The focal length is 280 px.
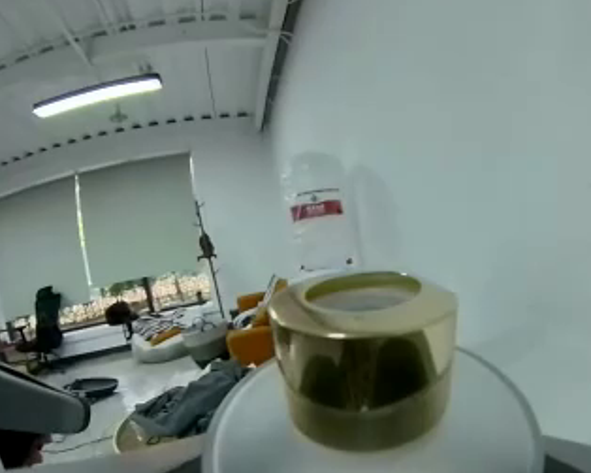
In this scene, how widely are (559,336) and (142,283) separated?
14.383 feet

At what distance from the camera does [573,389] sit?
0.834 ft

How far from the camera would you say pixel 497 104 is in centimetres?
45.7

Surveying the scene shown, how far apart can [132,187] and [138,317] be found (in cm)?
171.8

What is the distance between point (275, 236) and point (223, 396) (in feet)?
10.586

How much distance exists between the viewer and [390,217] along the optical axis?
0.933 meters

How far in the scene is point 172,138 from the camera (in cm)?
402.1

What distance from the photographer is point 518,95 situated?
404 millimetres

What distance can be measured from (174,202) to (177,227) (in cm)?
33.4

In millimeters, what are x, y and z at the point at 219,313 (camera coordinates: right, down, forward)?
(-1007, 960, 3664)

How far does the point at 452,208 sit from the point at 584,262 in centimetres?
34.9

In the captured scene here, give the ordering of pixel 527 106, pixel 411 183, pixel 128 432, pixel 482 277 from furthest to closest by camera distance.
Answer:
pixel 128 432, pixel 411 183, pixel 482 277, pixel 527 106

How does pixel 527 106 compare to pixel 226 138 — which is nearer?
pixel 527 106

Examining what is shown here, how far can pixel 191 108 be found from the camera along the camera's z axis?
12.247 feet

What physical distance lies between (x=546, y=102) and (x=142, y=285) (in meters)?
4.402

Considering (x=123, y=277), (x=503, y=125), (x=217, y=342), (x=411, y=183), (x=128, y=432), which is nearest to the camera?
(x=503, y=125)

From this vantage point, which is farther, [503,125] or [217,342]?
[217,342]

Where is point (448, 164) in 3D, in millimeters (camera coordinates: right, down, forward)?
(358, -187, 622)

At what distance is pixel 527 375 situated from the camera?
378 mm

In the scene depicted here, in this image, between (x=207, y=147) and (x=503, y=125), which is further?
(x=207, y=147)

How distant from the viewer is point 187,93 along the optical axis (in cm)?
335.1

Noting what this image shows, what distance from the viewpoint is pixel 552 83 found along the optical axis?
13.09 inches

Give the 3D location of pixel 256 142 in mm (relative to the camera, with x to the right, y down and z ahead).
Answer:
(-572, -1338, 4190)
